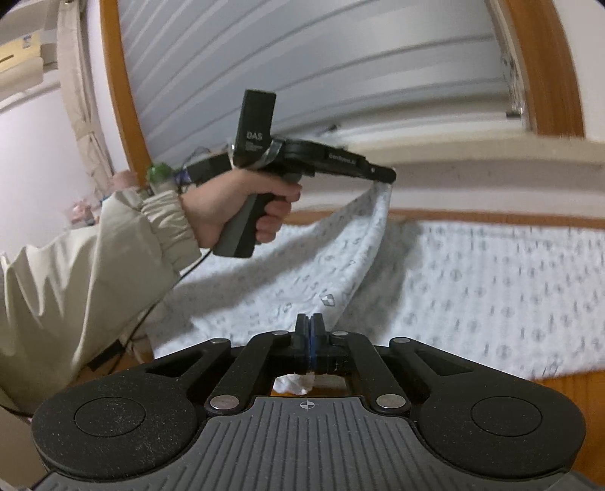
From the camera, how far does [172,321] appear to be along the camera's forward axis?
0.295 m

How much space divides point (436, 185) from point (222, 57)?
64.1 cm

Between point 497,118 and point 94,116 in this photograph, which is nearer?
point 497,118

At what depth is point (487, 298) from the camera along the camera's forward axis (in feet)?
0.649

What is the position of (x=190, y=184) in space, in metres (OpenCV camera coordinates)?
(-0.332, -0.205, 0.726)

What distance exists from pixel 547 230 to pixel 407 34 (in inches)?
15.30

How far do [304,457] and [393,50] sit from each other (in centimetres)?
55.2

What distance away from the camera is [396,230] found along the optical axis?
349 mm

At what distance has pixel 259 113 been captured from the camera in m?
0.252

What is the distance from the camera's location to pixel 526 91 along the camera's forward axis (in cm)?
26.4

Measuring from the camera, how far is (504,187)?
33.2 centimetres

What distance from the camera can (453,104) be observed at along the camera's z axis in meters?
0.390

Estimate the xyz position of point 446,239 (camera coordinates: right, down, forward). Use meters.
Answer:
(0.160, -0.021, 0.302)

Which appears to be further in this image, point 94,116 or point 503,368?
point 94,116

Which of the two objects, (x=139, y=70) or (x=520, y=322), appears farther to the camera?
(x=139, y=70)

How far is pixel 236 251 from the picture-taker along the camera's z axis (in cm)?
29.9

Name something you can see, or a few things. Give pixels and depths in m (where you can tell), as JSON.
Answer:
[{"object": "white patterned garment", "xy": [492, 295], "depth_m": 0.200}, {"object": "wooden table", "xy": [575, 382]}]

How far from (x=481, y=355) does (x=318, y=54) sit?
0.580 meters
